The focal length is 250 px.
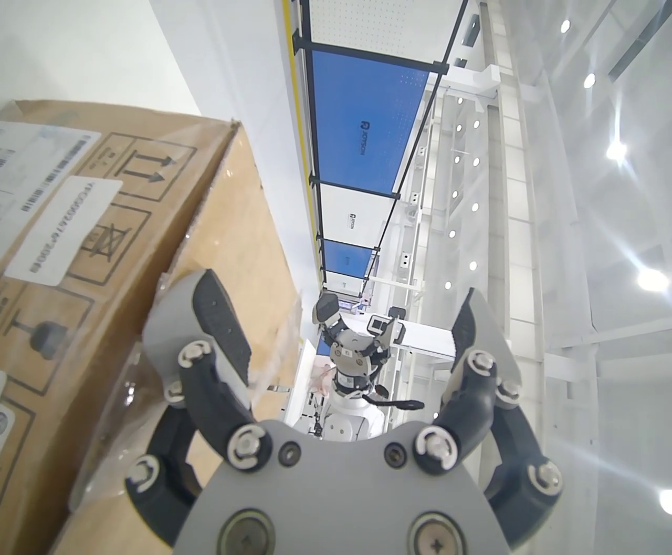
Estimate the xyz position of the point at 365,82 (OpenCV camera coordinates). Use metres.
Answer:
(0.172, -1.565, 1.968)

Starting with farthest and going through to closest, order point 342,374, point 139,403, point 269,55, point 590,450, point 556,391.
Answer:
point 556,391 > point 590,450 > point 269,55 > point 342,374 > point 139,403

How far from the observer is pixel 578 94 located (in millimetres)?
4245

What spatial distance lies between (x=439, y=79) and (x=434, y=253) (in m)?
5.509

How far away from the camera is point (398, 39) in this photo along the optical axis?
5.423 ft

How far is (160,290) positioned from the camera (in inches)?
3.53

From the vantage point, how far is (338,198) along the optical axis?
3.301 meters

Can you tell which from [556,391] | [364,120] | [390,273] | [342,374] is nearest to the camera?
[342,374]

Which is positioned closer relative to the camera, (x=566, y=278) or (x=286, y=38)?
(x=286, y=38)

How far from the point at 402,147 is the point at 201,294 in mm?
2721

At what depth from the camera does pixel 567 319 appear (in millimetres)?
4254

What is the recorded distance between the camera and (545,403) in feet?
14.360

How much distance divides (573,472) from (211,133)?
6.220 m

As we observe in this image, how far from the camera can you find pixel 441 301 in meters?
6.736

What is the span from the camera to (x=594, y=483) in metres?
3.345

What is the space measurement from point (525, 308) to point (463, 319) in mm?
5795

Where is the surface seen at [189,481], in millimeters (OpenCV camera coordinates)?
(-43, 57, 66)

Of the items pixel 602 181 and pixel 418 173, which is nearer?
pixel 602 181

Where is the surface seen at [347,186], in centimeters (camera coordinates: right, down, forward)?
(5.7, -110.9, 305.5)

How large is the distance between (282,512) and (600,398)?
5693 millimetres

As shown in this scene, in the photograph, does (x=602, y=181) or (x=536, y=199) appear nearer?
(x=602, y=181)

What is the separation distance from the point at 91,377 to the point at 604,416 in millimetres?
5737

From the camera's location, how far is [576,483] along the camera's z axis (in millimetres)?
3606
